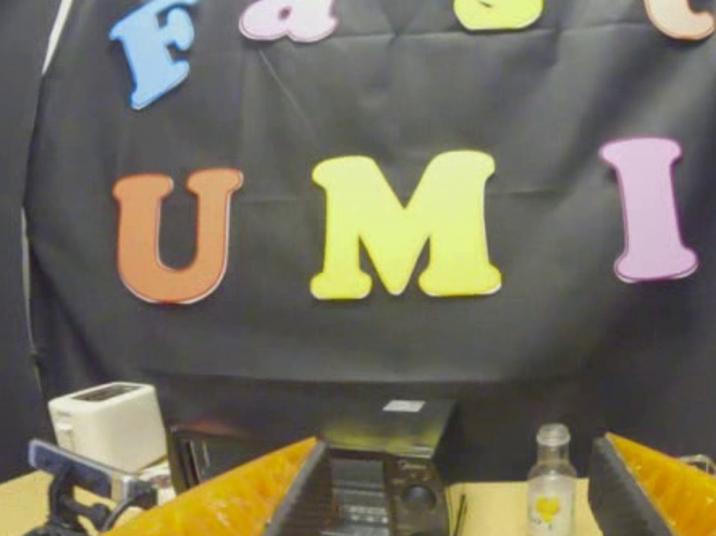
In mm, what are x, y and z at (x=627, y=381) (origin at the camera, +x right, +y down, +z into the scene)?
(472, 240, 817)

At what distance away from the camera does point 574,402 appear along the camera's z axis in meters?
0.84

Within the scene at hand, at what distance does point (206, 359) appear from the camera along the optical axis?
101.6cm

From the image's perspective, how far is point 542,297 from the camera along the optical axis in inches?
34.24

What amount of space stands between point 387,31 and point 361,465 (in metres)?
0.93

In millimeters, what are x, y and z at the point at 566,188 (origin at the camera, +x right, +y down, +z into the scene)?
(375, -164, 877)

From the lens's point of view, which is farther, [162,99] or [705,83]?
[162,99]

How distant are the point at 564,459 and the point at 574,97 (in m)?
0.73

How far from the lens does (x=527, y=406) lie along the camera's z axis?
861 mm

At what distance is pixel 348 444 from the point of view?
0.55 metres

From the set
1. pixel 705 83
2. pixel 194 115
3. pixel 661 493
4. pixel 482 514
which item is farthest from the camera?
pixel 194 115

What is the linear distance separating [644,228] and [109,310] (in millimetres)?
1115

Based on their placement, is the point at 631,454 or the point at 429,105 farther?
the point at 429,105

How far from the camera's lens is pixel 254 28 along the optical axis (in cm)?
105.7

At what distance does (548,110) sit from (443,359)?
0.56m

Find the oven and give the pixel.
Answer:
[383,501]

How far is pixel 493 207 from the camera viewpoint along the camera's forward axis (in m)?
0.92

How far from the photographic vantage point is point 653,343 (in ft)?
2.65
